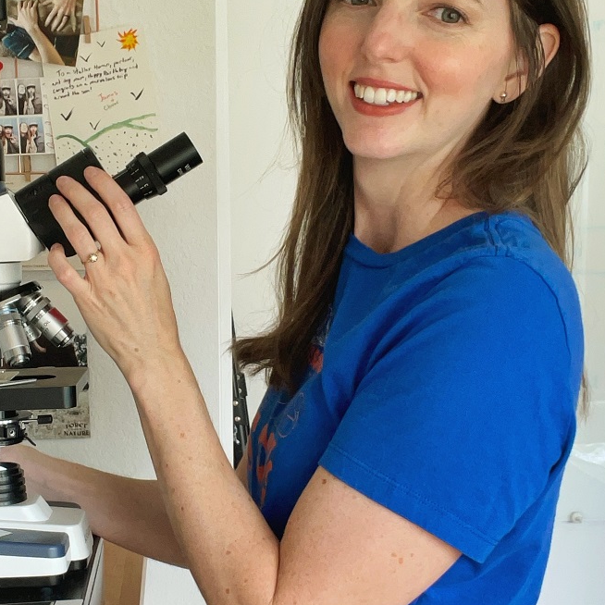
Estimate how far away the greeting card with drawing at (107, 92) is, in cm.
157.0
